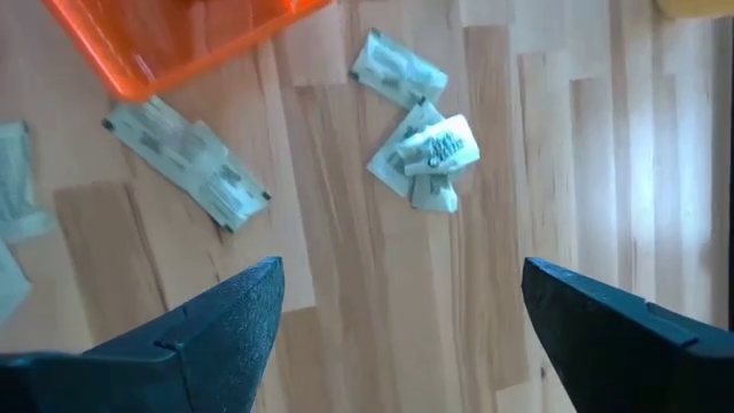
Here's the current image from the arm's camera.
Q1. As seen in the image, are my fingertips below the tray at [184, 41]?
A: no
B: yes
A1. B

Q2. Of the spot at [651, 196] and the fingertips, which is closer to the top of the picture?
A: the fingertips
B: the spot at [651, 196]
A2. B

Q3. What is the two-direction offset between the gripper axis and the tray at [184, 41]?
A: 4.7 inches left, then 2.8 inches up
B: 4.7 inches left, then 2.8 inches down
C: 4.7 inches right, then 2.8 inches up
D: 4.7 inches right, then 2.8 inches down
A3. A

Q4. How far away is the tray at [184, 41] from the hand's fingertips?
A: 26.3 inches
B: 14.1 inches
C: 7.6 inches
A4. C

